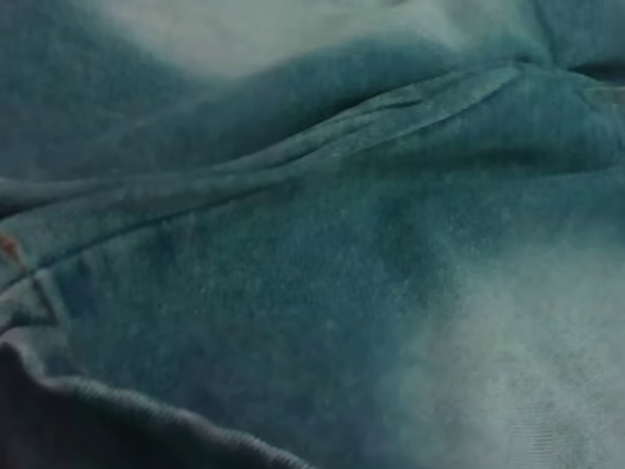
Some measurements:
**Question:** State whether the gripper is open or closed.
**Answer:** The gripper can't be seen in this photo, so there's no telling whether it is open or closed.

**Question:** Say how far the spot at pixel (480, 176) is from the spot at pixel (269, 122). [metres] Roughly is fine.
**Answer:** 0.07 m

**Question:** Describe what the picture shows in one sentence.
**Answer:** The picture is a blurry close-up of blue-green denim clothing with pale faded patches, a long raised seam and a hemmed edge at the lower left.

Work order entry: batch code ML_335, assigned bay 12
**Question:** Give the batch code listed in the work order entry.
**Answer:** The batch code is ML_335.

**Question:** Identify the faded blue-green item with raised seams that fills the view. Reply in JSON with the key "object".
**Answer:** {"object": "denim garment"}

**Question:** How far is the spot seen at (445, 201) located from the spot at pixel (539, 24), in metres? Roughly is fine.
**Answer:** 0.11 m

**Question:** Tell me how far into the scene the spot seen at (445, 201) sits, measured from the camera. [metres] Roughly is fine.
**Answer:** 0.30 m

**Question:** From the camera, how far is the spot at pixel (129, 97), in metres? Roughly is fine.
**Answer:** 0.28 m

